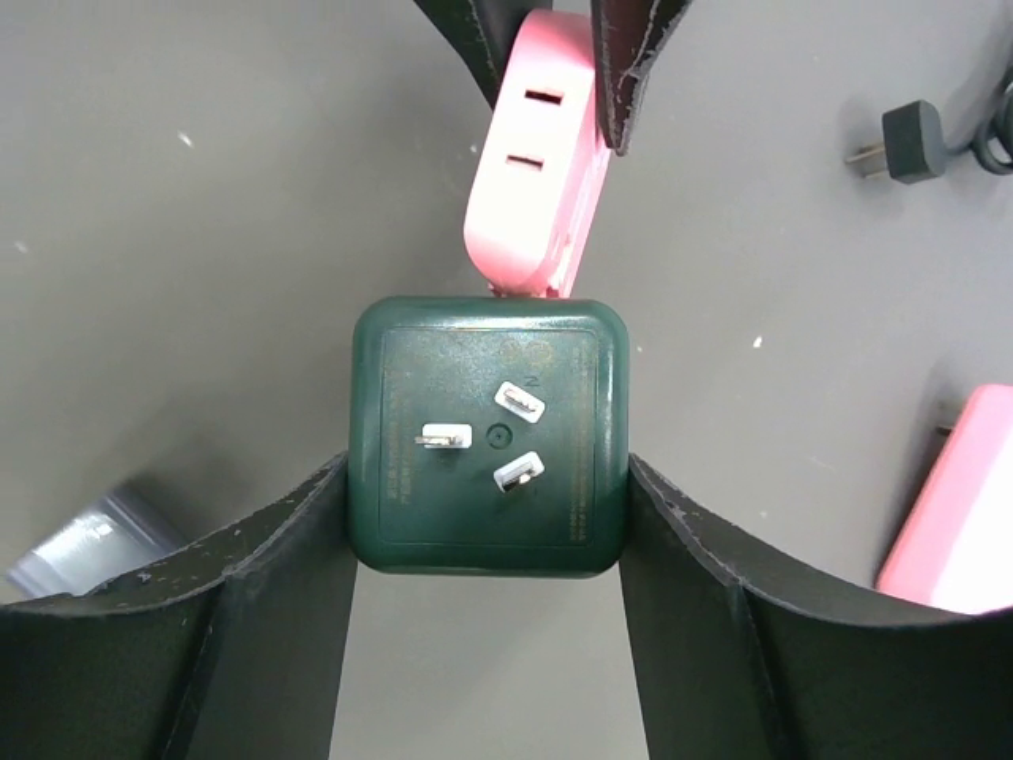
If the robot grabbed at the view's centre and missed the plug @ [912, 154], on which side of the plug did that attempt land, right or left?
Left
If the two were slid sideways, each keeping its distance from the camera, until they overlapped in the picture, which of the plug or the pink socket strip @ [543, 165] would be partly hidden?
The plug
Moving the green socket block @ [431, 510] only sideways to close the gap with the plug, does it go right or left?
Right
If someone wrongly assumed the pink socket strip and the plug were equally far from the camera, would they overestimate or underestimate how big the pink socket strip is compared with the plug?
Overestimate
